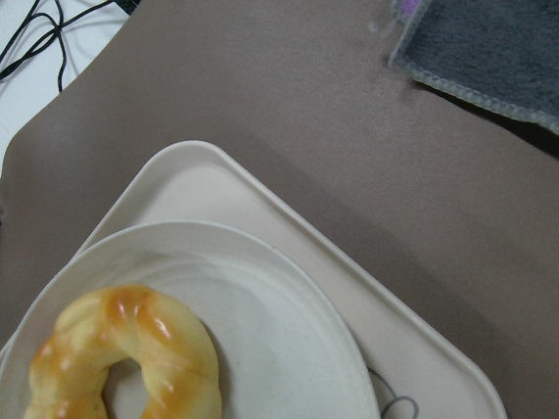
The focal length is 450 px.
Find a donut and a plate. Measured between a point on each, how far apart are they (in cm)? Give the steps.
Donut: at (112, 325), depth ≈ 20.0 cm
Plate: at (295, 382), depth ≈ 19.7 cm
Difference across the image ≈ 8.5 cm
Depth difference = 20.0 - 19.7 = 0.3 cm
Distance = √(difference across the image² + depth difference²) = √(8.5² + 0.3²) = 8.5 cm
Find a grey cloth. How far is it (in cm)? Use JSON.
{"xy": [542, 63], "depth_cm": 19.2}
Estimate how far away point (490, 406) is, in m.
0.18
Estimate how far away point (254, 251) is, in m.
0.21
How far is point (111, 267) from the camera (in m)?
0.23
